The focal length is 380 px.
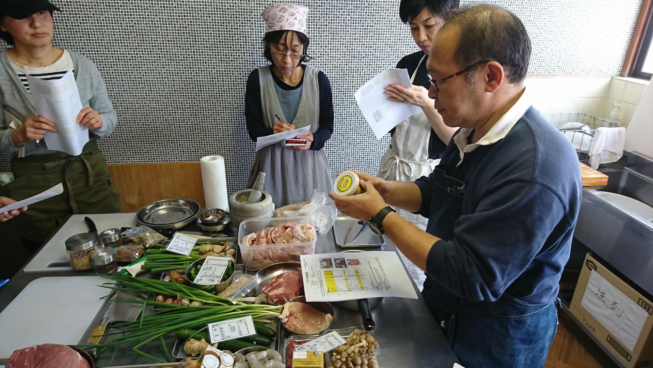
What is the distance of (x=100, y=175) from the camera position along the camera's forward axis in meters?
2.29

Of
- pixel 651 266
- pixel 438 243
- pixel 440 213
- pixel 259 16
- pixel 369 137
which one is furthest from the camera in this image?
pixel 369 137

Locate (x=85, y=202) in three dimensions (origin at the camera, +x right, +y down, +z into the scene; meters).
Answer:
(-1.44, 0.11, 2.25)

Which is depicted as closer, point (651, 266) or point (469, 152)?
point (469, 152)

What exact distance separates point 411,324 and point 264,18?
71.4 inches

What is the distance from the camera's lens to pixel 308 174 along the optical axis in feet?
8.09

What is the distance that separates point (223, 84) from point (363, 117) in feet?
3.66

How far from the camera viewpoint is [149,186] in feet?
9.89

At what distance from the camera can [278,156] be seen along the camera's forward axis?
94.3 inches

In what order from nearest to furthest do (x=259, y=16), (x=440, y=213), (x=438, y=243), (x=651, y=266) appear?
1. (x=438, y=243)
2. (x=440, y=213)
3. (x=651, y=266)
4. (x=259, y=16)

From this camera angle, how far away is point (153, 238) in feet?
5.07

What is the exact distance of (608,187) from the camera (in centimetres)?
267

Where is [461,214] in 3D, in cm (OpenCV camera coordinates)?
(43, 10, 118)

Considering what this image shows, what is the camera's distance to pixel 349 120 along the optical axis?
9.98 feet

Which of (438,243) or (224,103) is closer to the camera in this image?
(438,243)

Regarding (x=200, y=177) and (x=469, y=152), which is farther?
(x=200, y=177)

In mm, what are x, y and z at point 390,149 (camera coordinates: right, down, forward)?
(407, -214, 2369)

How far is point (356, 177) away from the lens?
1.37 m

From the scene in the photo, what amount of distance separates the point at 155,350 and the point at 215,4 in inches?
90.3

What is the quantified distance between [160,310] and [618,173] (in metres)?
3.01

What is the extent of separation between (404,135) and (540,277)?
129 cm

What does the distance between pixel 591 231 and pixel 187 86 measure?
290 cm

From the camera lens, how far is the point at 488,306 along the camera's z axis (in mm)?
1161
